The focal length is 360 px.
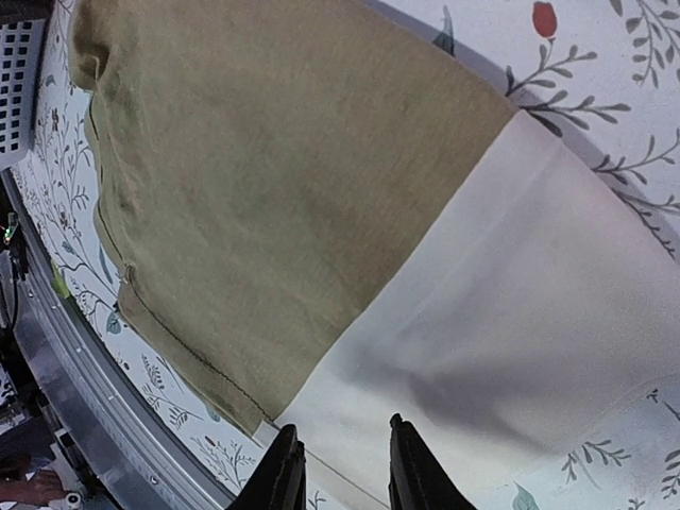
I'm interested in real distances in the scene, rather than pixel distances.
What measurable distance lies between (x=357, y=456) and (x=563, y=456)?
0.07 metres

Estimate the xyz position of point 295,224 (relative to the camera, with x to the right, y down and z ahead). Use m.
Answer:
(-0.013, -0.008, 0.103)

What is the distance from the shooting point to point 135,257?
160 millimetres

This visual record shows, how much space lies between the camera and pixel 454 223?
0.269ft

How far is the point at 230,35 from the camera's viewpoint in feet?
0.32

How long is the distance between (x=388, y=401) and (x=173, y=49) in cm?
14.5

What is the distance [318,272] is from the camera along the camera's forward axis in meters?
0.10

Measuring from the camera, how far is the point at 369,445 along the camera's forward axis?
118 millimetres

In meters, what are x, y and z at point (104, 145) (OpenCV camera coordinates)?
(-0.124, -0.056, 0.156)

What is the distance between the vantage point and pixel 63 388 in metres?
0.40

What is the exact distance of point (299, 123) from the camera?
9.4 cm

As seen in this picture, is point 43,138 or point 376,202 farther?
point 43,138

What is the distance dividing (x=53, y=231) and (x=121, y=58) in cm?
19.3

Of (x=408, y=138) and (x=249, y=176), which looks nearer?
(x=408, y=138)

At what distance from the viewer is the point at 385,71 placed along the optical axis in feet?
0.26

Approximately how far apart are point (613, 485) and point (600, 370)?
0.05 metres
